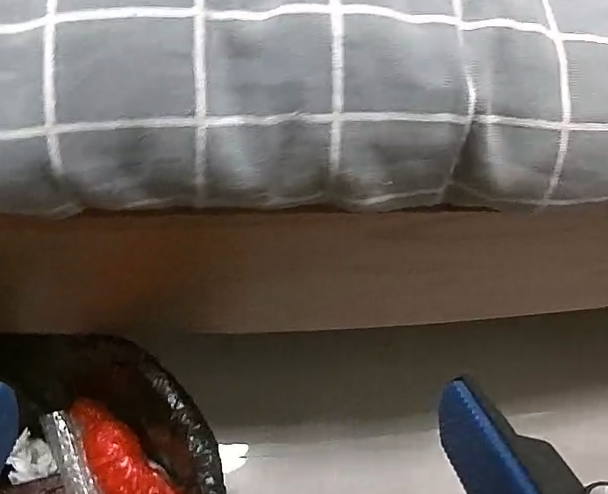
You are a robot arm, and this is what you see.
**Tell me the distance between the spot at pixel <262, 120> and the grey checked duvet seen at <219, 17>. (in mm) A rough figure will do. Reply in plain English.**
As the crow flies, the spot at pixel <262, 120> to the grey checked duvet seen at <219, 17> is 37 millimeters.

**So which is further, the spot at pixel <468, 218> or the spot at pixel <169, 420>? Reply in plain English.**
Given the spot at pixel <468, 218> and the spot at pixel <169, 420>, the farther one from the lens is the spot at pixel <169, 420>.

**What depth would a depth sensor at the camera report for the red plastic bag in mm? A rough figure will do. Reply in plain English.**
Measured from the camera, the red plastic bag is 399 millimeters away.

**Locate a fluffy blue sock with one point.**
I don't see a fluffy blue sock.

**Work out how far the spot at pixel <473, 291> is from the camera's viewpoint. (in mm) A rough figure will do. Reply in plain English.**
The spot at pixel <473, 291> sits 353 millimeters from the camera.

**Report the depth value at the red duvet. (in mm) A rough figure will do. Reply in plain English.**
I don't see a red duvet.

